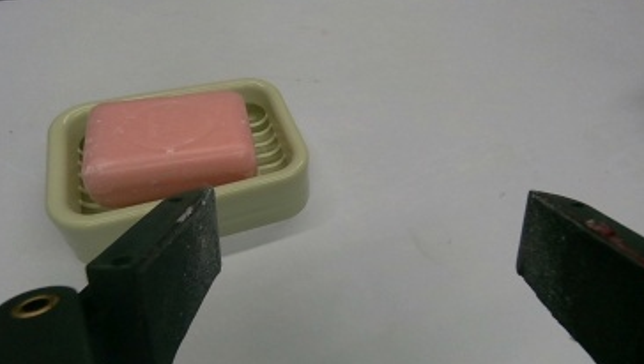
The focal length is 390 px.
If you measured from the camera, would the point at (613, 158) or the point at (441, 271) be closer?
The point at (441, 271)
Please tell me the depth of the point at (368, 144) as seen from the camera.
0.255 meters
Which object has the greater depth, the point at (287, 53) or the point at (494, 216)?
The point at (287, 53)
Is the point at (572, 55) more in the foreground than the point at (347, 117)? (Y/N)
N
